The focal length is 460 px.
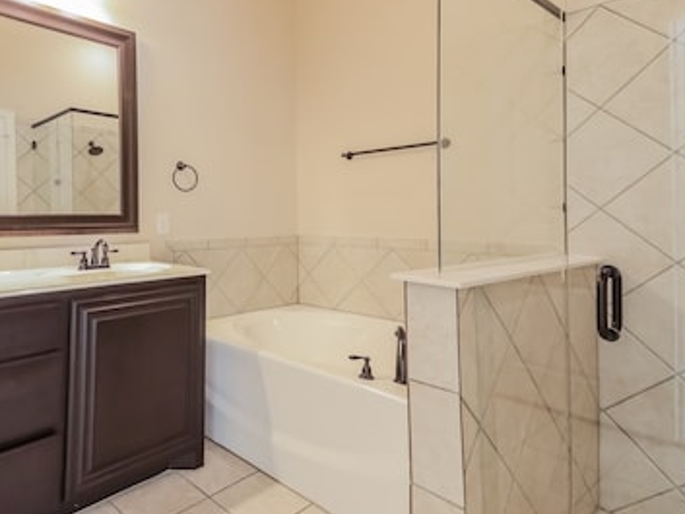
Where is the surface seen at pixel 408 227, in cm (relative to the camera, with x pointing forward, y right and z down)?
(248, 29, -16)

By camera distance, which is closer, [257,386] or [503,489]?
[503,489]

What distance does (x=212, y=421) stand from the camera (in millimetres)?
2135

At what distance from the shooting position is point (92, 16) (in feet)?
6.00

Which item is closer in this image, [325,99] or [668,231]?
[668,231]

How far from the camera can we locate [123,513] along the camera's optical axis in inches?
61.5

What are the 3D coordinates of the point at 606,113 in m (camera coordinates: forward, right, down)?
(1.94, 0.93, -0.54)

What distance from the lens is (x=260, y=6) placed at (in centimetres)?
264

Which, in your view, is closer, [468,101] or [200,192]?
[468,101]

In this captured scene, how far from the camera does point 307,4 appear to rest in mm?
2814

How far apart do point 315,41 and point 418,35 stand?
0.72 metres

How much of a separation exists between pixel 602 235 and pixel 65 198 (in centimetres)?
215

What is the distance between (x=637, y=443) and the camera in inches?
77.5

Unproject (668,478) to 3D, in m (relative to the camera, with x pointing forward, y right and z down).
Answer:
(1.92, 1.06, 0.75)

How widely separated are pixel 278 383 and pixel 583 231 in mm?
1309

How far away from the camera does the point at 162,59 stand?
6.97ft

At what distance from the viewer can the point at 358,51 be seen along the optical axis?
2.60 meters

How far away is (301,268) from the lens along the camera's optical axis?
9.66 ft

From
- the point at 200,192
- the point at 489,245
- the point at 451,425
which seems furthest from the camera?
the point at 200,192

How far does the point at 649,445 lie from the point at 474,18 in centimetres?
164

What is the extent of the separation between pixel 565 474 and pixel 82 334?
5.53ft

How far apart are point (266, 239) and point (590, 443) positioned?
1.73 meters

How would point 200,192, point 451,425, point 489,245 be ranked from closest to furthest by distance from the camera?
point 451,425, point 489,245, point 200,192
